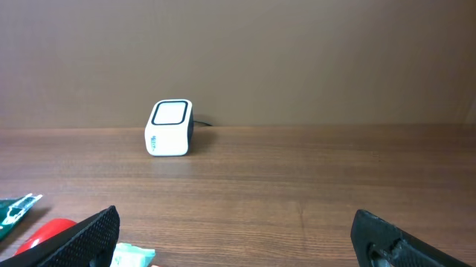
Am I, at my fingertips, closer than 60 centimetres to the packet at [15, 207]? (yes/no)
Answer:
Yes
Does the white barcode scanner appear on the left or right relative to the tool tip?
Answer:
Left, that's it.
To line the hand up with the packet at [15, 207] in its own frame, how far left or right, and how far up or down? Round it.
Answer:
Go 32 centimetres to the left and 17 centimetres down.
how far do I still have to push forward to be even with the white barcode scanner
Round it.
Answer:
Something like 38 centimetres.
